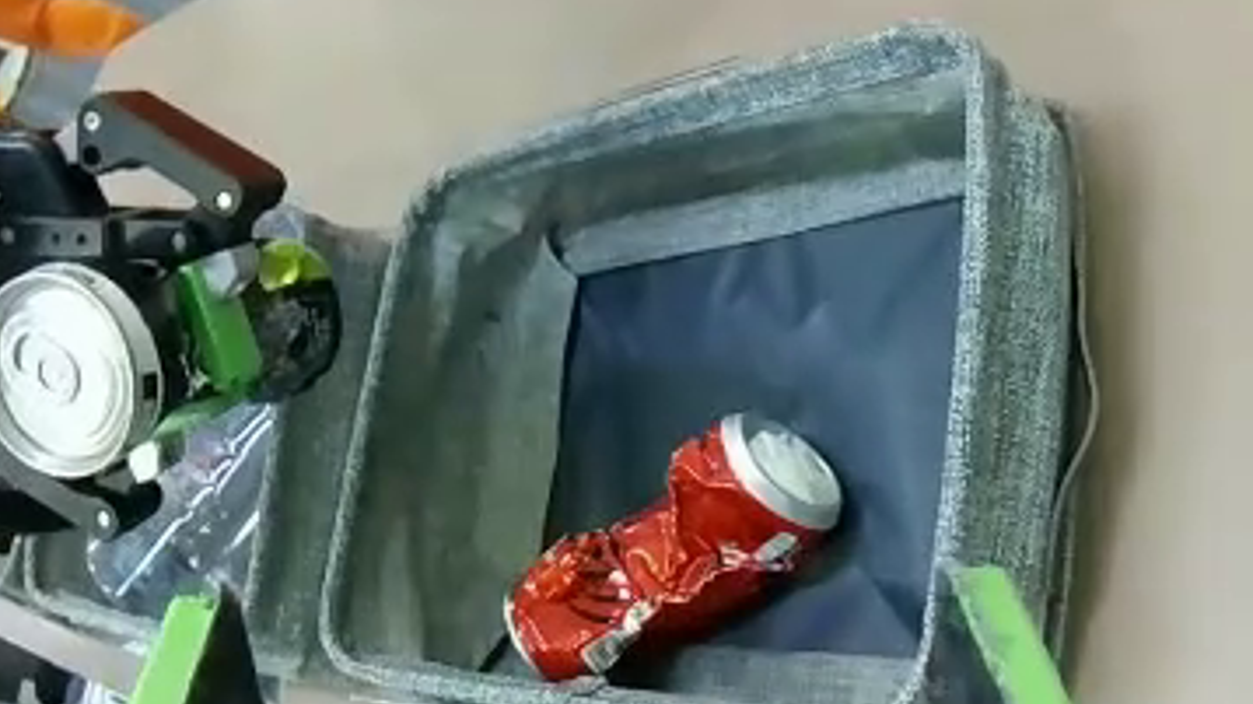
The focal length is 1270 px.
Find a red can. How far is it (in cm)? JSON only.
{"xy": [754, 495], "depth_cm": 41.2}
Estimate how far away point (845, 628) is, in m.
0.414
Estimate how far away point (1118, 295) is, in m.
0.389
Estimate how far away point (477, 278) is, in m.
0.571
